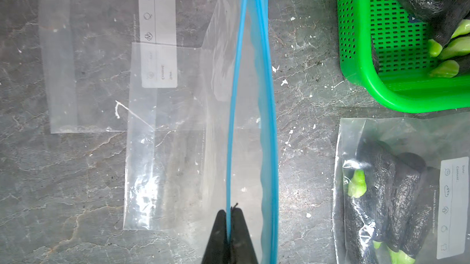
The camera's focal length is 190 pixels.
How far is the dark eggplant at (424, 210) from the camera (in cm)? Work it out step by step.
True size ≈ 13.6 cm
Edge pixels: (409, 256), (438, 169)
Size in pixels = √((438 - 409)² + (256 - 169)²) = 92 px
Depth = focal length × true size / size in pixels = 190 × 13.6 / 92 = 28.1 cm
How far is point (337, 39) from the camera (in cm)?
29.5
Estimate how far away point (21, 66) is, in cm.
28.1
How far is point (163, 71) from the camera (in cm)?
28.9
